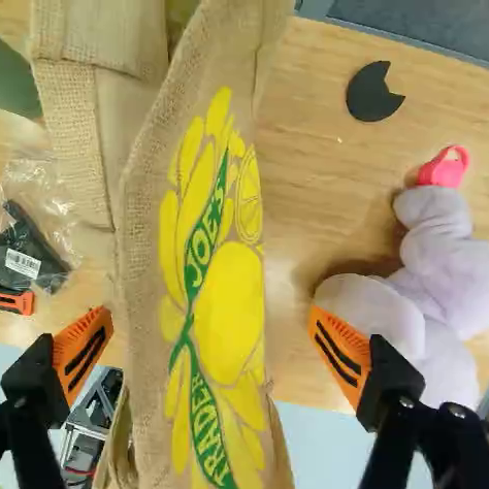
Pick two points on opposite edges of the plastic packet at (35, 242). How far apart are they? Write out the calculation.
Real size ≈ 21.0 cm
Edges: (24, 289), (54, 167)
Size in the image = √((54 - 24)² + (289 - 167)²) = 126 px
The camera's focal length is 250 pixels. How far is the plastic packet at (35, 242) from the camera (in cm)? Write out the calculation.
Depth = focal length × real size / size in the image = 250 × 21.0 / 126 = 41.7 cm
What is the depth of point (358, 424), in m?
1.294
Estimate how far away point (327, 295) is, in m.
0.360
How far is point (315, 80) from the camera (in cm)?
35.1
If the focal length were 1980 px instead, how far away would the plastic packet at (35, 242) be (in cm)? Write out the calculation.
Depth = focal length × real size / size in the image = 1980 × 21.0 / 126 = 330.0 cm
